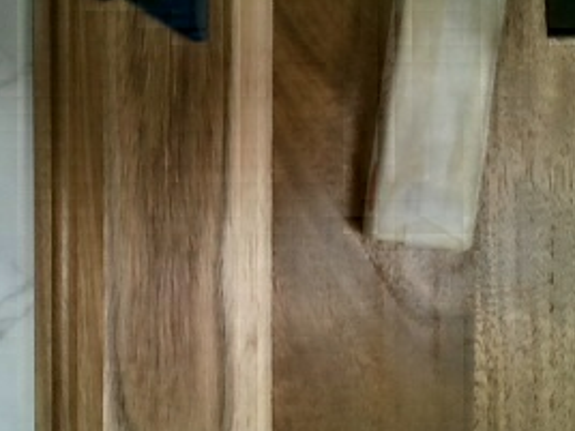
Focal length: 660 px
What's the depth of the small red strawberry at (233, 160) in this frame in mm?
No small red strawberry visible.

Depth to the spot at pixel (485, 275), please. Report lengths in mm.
246 mm.

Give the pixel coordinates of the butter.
(434, 97)

